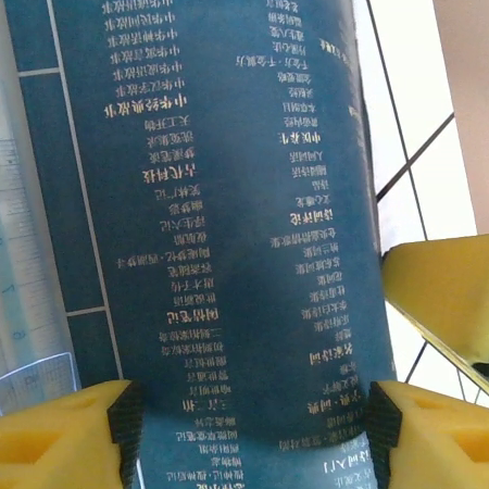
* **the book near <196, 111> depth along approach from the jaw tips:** 0.016 metres
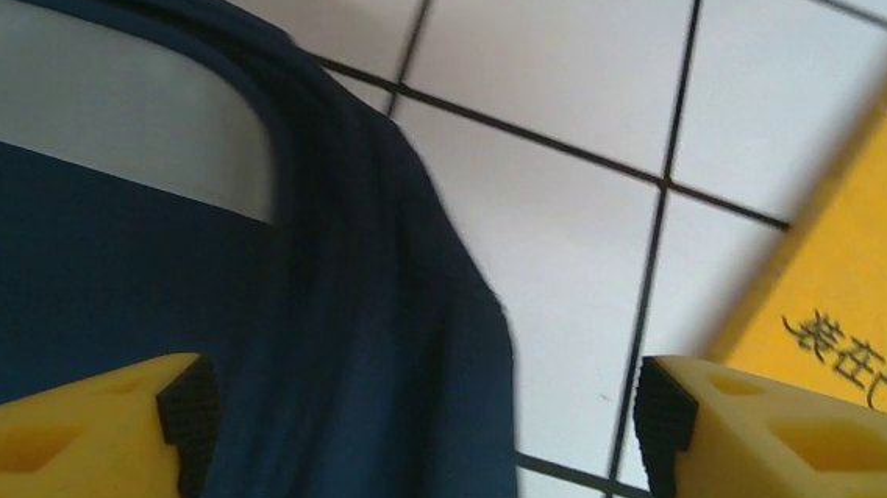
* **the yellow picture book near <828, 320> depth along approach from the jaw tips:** 0.087 metres
